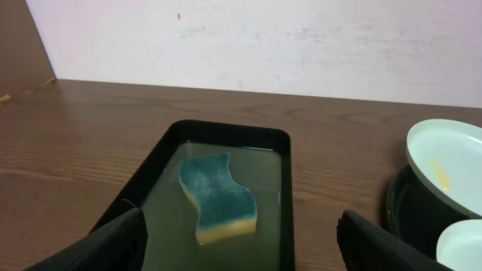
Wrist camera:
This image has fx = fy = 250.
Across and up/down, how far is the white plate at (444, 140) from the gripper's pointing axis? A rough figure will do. Right: 12 inches; down: 4 inches
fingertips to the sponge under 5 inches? No
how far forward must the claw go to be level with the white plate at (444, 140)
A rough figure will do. Approximately 10 inches
